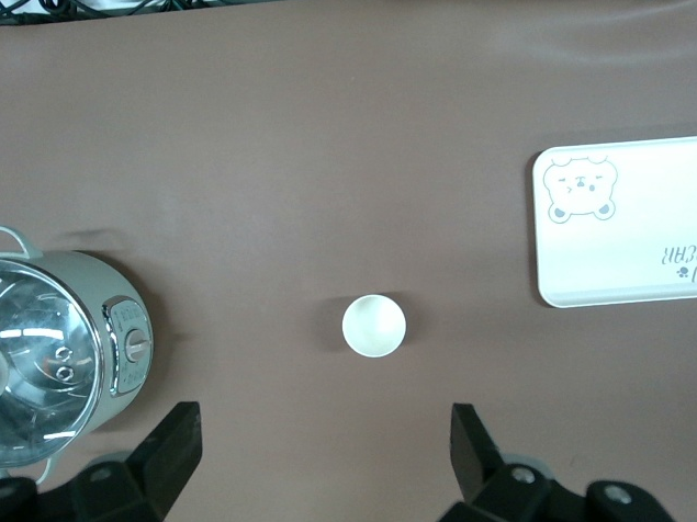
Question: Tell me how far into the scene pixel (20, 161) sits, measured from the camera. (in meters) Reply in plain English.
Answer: From the viewpoint of this photo, pixel (20, 161) is 0.602 meters away.

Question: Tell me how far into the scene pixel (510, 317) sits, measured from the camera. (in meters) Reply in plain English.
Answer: From the viewpoint of this photo, pixel (510, 317) is 0.596 meters away.

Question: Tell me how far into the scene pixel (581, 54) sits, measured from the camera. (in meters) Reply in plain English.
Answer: From the viewpoint of this photo, pixel (581, 54) is 0.579 meters away.

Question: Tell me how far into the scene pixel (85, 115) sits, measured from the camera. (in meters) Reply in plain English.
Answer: From the viewpoint of this photo, pixel (85, 115) is 0.598 meters away.

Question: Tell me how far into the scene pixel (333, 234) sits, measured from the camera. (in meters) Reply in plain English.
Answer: From the viewpoint of this photo, pixel (333, 234) is 0.597 meters away.

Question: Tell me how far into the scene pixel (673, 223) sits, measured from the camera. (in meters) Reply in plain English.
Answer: From the viewpoint of this photo, pixel (673, 223) is 0.584 meters away.

